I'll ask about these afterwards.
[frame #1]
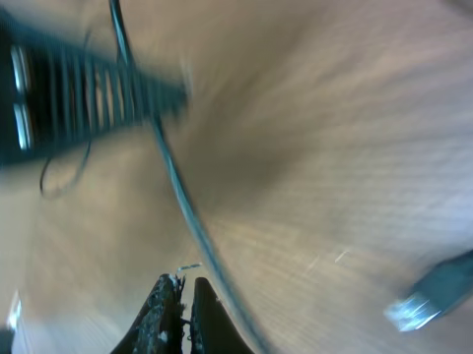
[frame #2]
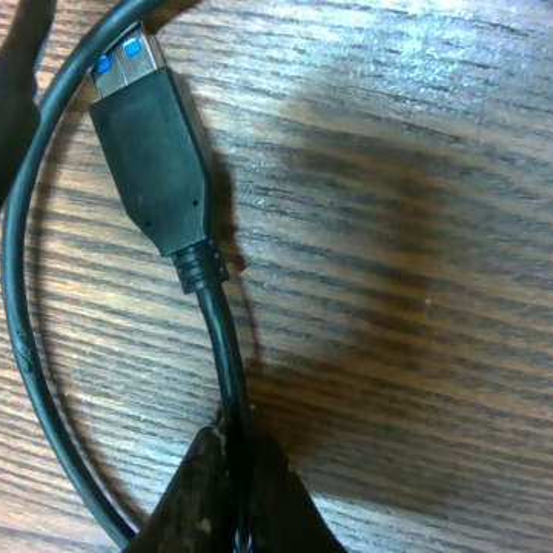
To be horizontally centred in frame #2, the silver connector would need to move right.
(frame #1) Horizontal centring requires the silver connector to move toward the left.
